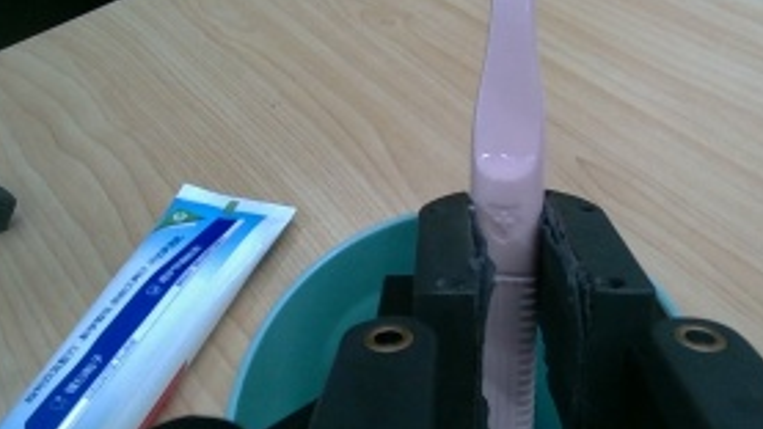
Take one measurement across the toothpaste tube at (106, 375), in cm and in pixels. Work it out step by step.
Real span: about 3.9 cm
Opposite edges: (64, 342), (150, 410)
Span in the image = sqrt((150 - 64)^2 + (410 - 342)^2) = 110 px
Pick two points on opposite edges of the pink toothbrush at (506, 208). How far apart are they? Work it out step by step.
Real span: about 1.0 cm
Opposite edges: (474, 208), (540, 209)
Span in the image = sqrt((540 - 474)^2 + (209 - 208)^2) = 66 px
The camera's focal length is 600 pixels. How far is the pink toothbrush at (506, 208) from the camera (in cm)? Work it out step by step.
Distance = focal length * real span / span in the image = 600 * 1.0 / 66 = 9.1 cm
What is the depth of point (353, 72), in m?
0.332
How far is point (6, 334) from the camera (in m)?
0.242
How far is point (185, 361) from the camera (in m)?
0.215
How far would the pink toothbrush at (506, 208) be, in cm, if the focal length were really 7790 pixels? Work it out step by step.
Distance = focal length * real span / span in the image = 7790 * 1.0 / 66 = 118.0 cm
